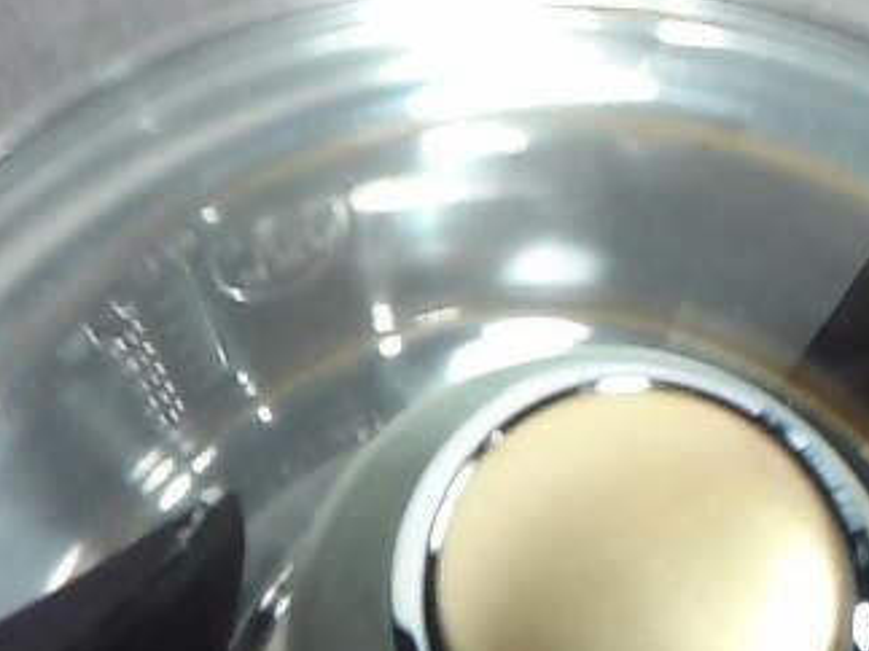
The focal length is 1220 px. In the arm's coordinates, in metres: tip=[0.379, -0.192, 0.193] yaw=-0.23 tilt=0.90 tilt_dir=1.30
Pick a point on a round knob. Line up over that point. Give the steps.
Round knob: at (644, 582)
Where the gripper would land: (571, 528)
Offset right in the picture ≈ 0.006 m
Offset up in the picture ≈ -0.010 m
Picture right, in the arm's axes = (cos(yaw), sin(yaw)) = (cos(-0.23), sin(-0.23)) = (0.974, -0.228)
Picture up, in the arm's axes = (-sin(yaw), cos(yaw)) = (0.228, 0.974)
Move = offset right × picture right + offset up × picture up = 0.006 × (0.974, -0.228) + (-0.010) × (0.228, 0.974) = (0.004, -0.011) m
Target = tip + move = (0.379, -0.192) + (0.004, -0.011) = (0.383, -0.203) m
Distance to move = √(0.004² + (-0.011)²) = 0.012 m
Lined up already (within 0.02 m)? 0.012 < 0.02, so yes
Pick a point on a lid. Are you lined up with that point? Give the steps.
Lid: at (375, 192)
Where the gripper would land: (571, 528)
Offset right in the picture ≈ -0.033 m
Offset up in the picture ≈ 0.083 m
Picture right, in the arm's axes = (cos(yaw), sin(yaw)) = (cos(-0.23), sin(-0.23)) = (0.974, -0.228)
Picture up, in the arm's axes = (-sin(yaw), cos(yaw)) = (0.228, 0.974)
Move = offset right × picture right + offset up × picture up = -0.033 × (0.974, -0.228) + 0.083 × (0.228, 0.974) = (-0.013, 0.088) m
Target = tip + move = (0.379, -0.192) + (-0.013, 0.088) = (0.366, -0.104) m
Distance to move = √((-0.013)² + 0.088²) = 0.089 m
Lined up (within 0.02 m)? 0.089 ≥ 0.02, so no
